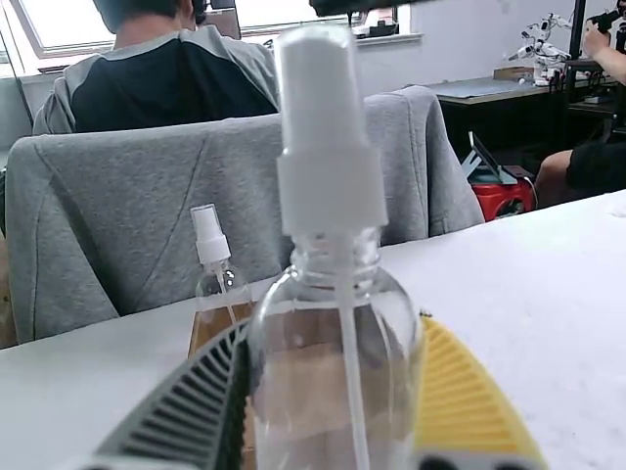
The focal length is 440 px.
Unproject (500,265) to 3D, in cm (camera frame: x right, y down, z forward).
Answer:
(20.2, 3.3, 48.0)

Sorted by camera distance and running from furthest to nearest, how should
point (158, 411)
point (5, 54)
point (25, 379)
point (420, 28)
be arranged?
point (420, 28) → point (5, 54) → point (25, 379) → point (158, 411)

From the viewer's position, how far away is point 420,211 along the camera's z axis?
54.7 cm

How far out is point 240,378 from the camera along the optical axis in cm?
10.2

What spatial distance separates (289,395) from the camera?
0.103 metres

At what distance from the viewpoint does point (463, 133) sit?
6.088 feet

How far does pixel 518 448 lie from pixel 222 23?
186.8cm

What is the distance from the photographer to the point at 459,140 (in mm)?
1871

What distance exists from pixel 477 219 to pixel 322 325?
530 millimetres

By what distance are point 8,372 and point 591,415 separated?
0.476 m

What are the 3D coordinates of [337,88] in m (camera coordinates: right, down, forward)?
(0.005, -0.030, 0.089)

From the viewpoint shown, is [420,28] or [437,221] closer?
[437,221]

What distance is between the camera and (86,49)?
66.44 inches

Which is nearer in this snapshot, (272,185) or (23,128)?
(272,185)

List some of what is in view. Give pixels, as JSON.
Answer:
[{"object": "clear bottle", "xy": [333, 392]}]

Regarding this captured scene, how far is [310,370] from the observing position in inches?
3.93

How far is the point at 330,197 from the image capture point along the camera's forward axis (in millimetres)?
92

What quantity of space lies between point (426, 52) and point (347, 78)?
2.256m
